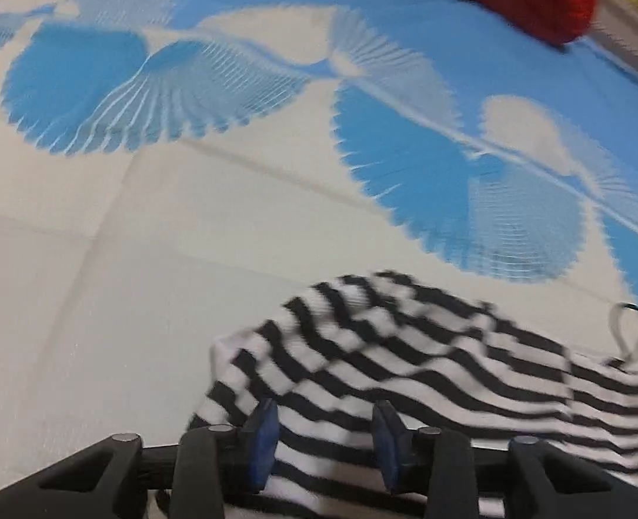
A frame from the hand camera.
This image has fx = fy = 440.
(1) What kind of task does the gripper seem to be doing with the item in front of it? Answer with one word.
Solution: Folding
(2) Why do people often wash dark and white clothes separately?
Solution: Dye from dark clothes can run and stain the white ones.
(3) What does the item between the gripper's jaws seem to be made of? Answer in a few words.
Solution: Soft fabric
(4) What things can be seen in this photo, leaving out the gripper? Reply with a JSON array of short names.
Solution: ["striped cloth item", "patterned sheet", "red object"]
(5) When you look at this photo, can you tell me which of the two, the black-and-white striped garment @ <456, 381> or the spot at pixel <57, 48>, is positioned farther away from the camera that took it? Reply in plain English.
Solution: Measured from the camera, the farther of the black-and-white striped garment @ <456, 381> and the spot at pixel <57, 48> is the spot at pixel <57, 48>.
